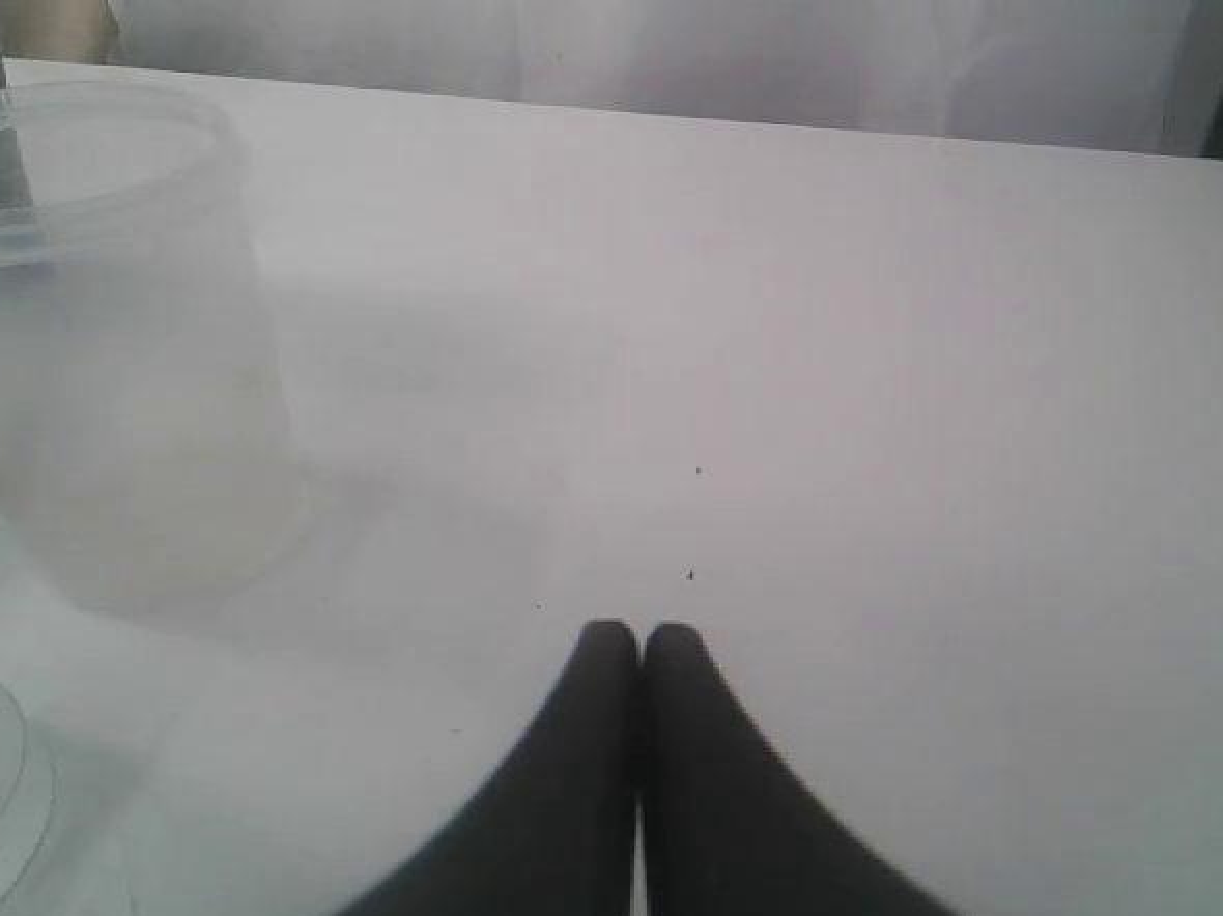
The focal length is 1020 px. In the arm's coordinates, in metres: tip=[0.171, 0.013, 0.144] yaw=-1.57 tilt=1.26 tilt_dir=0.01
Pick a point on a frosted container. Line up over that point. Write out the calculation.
Frosted container: pixel (121, 353)
Spot straight below the gripper: below the picture
Error right in the picture ≈ -0.130 m
Error up in the picture ≈ 0.149 m
Picture right, in the arm's axes = (cos(yaw), sin(yaw)) = (cos(-1.57), sin(-1.57)) = (0.001, -1.000)
Picture up, in the arm's axes = (-sin(yaw), cos(yaw)) = (1.000, 0.001)
Move = error right × picture right + error up × picture up = -0.130 × (0.001, -1.000) + 0.149 × (1.000, 0.001) = (0.149, 0.130) m
New position = tip + move = (0.171, 0.013) + (0.149, 0.130) = (0.320, 0.143) m
Length of the move = √(0.149² + 0.130²) = 0.198 m
Already lined up (within 0.02 m)? 0.198 ≥ 0.02, so no
